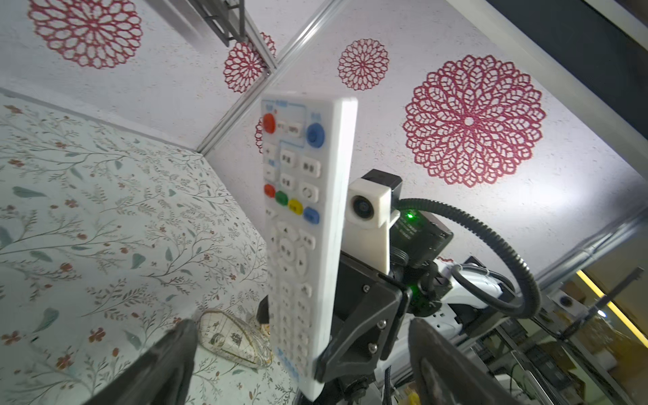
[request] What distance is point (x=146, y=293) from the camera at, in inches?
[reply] 13.9
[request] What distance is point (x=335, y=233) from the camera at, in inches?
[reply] 4.1
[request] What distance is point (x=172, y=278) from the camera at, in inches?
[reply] 16.1
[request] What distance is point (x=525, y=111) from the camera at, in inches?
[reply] 24.7
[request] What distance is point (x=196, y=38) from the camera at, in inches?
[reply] 23.4
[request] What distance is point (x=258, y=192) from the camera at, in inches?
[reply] 34.6
